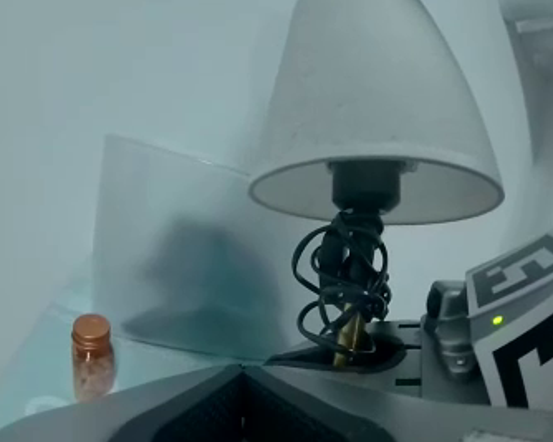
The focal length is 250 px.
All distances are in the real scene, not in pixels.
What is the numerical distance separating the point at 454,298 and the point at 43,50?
0.626 m

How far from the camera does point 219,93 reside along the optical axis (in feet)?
1.276

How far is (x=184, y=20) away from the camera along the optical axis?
1.123ft

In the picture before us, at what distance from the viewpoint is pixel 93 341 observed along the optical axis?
0.148 m

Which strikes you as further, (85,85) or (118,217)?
(85,85)

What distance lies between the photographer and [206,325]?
0.268 metres

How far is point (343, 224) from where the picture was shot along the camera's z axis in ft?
0.520

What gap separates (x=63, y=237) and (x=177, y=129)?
27.8 centimetres

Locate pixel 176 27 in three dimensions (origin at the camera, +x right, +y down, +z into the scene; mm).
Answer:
(-154, -332, 340)

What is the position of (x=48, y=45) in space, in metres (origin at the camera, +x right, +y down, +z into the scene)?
(-0.366, -0.310, 0.265)

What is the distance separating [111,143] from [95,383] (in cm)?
21.8

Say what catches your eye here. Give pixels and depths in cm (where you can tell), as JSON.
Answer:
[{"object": "small orange jar", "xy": [88, 356], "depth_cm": 14.8}, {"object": "glass table", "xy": [53, 371]}]

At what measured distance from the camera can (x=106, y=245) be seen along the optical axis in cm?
21.1

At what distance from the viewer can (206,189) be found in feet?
0.709

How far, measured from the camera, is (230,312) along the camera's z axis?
10.74 inches

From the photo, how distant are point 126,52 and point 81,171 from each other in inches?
8.46

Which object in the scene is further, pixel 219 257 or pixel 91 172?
pixel 91 172

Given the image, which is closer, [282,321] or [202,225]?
[202,225]
